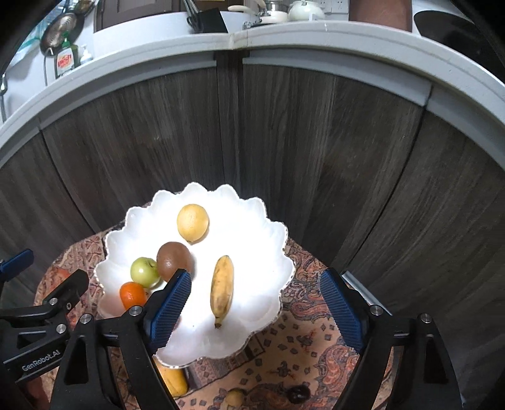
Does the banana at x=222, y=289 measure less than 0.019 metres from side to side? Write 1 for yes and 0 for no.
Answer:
0
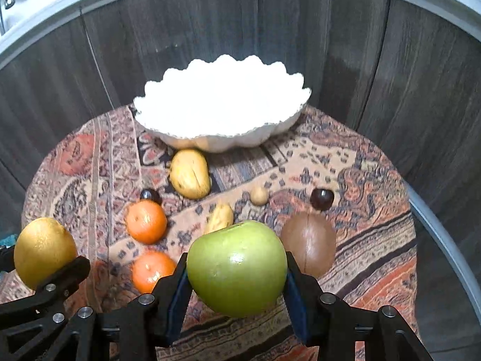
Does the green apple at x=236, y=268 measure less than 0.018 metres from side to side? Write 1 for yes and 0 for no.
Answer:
0
